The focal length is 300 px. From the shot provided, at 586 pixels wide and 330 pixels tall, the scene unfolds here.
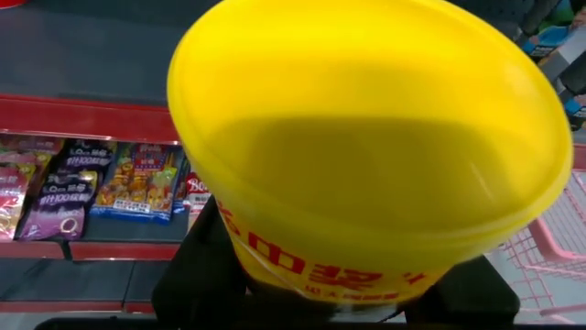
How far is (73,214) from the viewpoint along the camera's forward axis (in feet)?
2.079

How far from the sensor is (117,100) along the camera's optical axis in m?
0.305

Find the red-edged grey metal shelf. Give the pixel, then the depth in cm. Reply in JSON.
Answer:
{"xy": [72, 120], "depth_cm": 30.3}

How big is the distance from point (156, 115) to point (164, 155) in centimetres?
44.0

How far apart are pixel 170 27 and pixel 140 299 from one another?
33.67 inches

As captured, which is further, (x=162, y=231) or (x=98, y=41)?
(x=162, y=231)

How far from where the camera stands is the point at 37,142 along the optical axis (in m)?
0.706

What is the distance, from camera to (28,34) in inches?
13.66

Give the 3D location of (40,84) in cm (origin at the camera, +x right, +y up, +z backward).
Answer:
(-25.3, 8.5, -30.5)

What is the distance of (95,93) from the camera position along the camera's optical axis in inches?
12.09

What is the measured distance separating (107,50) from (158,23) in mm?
81

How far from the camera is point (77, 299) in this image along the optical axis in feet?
2.977

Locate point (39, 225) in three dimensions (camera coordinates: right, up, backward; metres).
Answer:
(-0.514, -0.116, -0.618)

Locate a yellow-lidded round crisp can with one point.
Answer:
[366,137]

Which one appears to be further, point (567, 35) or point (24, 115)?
point (567, 35)

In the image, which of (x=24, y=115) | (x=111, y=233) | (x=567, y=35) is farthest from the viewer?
(x=111, y=233)

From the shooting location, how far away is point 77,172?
2.249 ft

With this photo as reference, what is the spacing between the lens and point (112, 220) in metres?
0.643

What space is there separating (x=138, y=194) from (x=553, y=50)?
788 millimetres
